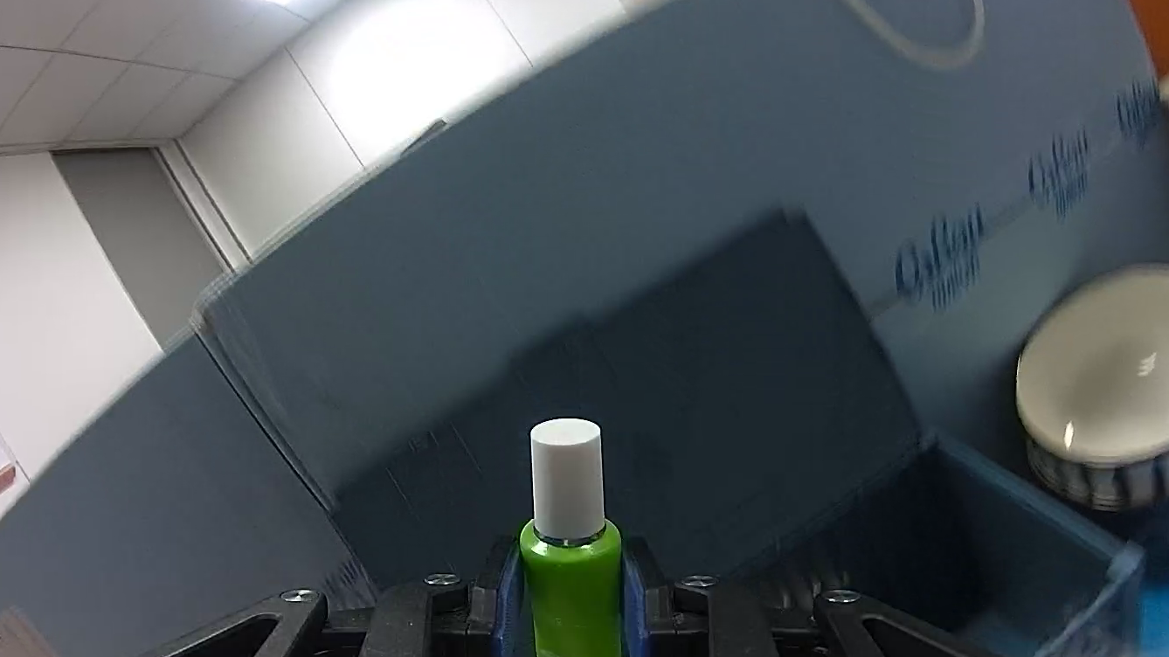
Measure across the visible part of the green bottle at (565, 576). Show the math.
Physical size ≈ 1.8 cm
Opposite edges: (525, 577), (621, 576)
Size in the image = sqrt((621 - 525)^2 + (577 - 576)^2) = 96 px
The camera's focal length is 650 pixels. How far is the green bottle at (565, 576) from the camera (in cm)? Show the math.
Depth = focal length * physical size / size in the image = 650 * 1.8 / 96 = 12.2 cm
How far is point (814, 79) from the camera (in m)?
0.204
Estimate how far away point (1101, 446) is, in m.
0.185
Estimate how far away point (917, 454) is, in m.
0.215
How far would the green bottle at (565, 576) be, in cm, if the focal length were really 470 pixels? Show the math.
Depth = focal length * physical size / size in the image = 470 * 1.8 / 96 = 8.8 cm
